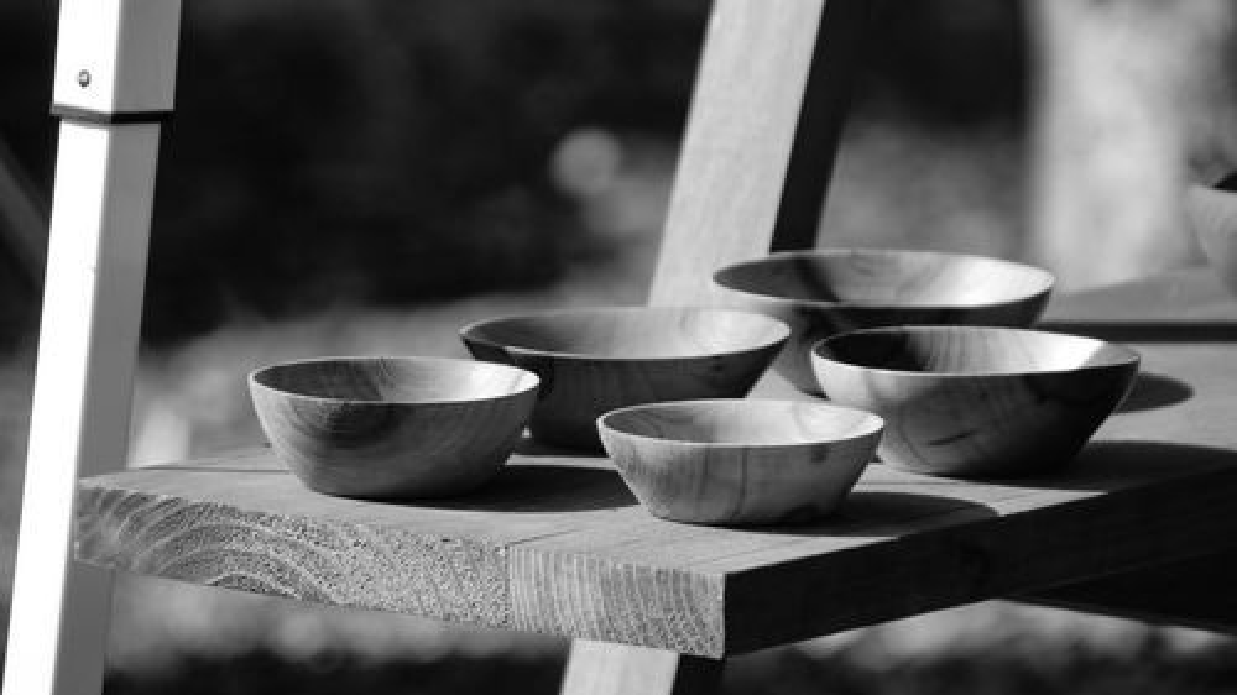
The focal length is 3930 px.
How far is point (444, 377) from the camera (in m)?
1.804
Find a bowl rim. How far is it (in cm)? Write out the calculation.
Position in the image: (886, 305)
Edge pixels: (713, 273), (1055, 283)
Apparent size = sqrt((1055 - 713)^2 + (283 - 273)^2) = 342 px
Real size ≈ 17.6 cm
Distance from the camera = focal length * real size / apparent size = 3930 * 17.6 / 342 = 202.2 cm
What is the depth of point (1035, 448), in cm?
176.3
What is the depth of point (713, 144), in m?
2.234
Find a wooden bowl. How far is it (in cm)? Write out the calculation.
Position in the image: (881, 295)
Edge pixels: (716, 283), (1050, 288)
Apparent size = sqrt((1050 - 716)^2 + (288 - 283)^2) = 334 px
Real size ≈ 17.4 cm
Distance from the camera = focal length * real size / apparent size = 3930 * 17.4 / 334 = 204.7 cm
